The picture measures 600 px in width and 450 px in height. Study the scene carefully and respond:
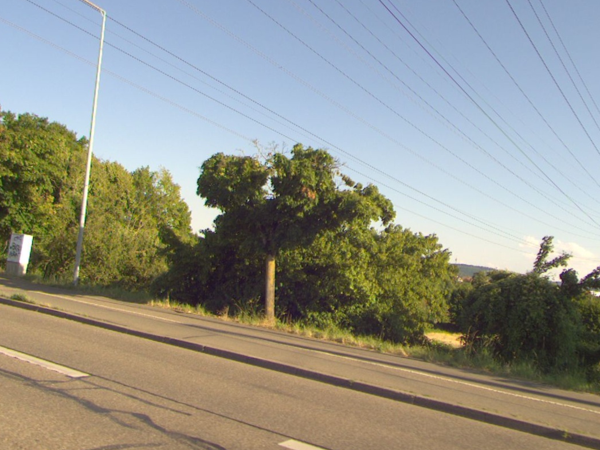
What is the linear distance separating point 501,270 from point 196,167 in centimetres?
864

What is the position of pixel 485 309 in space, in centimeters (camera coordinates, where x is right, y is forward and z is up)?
(460, 1366, -200)

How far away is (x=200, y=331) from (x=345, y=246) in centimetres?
457

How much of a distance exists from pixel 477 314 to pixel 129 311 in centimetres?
866

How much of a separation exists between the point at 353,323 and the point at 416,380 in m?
6.75

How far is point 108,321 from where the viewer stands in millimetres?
11783

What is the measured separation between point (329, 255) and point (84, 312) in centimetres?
691

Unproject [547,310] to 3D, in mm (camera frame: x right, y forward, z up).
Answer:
(5882, 13027, -1936)

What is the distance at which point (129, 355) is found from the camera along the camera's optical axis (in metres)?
8.75

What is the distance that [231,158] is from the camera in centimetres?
1535

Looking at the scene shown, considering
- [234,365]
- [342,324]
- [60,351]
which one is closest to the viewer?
[60,351]

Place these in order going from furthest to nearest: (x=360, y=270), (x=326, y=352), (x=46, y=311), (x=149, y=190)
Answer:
(x=149, y=190)
(x=360, y=270)
(x=46, y=311)
(x=326, y=352)

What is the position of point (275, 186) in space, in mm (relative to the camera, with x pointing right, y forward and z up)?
(-544, 13252, 838)

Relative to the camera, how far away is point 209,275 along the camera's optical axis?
1729 centimetres

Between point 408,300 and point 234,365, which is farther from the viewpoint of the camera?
point 408,300

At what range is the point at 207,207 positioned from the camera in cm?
1491

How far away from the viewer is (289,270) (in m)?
15.6

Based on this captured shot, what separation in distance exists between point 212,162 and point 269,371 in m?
7.48

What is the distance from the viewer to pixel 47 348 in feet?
28.1

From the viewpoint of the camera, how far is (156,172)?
56251mm

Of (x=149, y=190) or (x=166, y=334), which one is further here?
(x=149, y=190)

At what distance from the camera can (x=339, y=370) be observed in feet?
29.3
